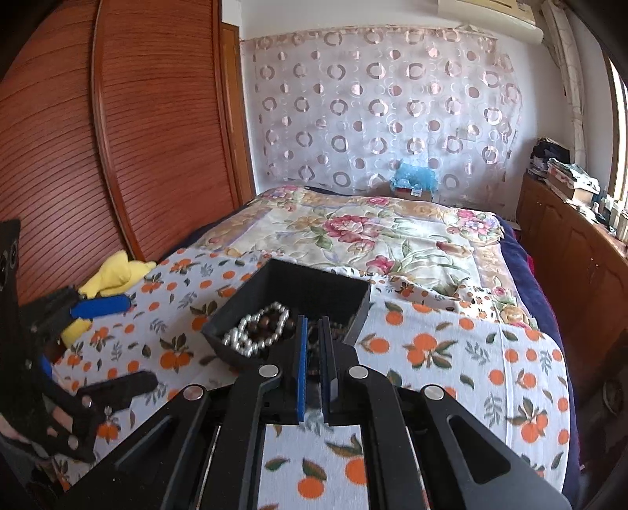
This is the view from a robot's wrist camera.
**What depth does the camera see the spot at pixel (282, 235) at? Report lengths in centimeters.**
About 105.7 centimeters.

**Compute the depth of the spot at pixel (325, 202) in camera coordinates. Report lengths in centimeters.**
That's 133.1 centimeters.

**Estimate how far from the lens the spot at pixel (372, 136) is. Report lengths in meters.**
Looks like 1.706 meters.

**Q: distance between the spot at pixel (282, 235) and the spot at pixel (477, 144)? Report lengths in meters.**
approx 1.645 meters

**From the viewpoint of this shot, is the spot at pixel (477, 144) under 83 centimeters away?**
no

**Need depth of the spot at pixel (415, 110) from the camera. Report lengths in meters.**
That's 1.461 meters.

